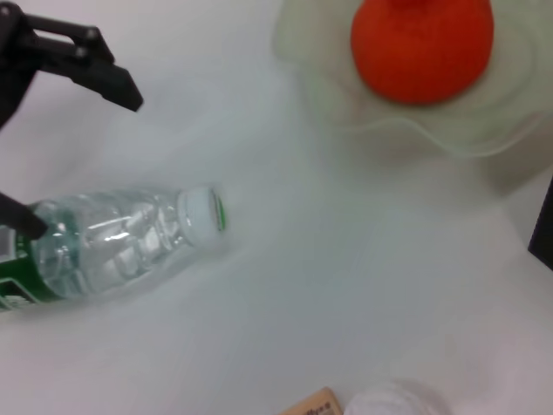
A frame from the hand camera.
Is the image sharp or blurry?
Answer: Slightly blurry
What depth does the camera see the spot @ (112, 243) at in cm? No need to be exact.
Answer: ~30 cm
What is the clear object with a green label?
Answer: It is a plastic bottle lying on its side.
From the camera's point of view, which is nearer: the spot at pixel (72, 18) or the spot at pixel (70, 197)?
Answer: The spot at pixel (70, 197)
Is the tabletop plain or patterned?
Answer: Plain
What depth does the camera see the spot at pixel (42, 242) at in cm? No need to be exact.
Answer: ~29 cm
